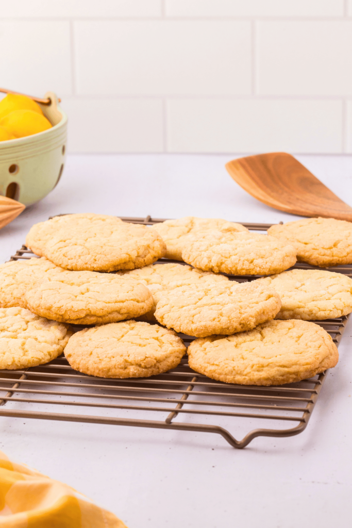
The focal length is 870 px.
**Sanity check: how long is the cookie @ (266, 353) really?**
Approximately 83 mm

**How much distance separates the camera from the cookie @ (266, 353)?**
Approximately 484 mm

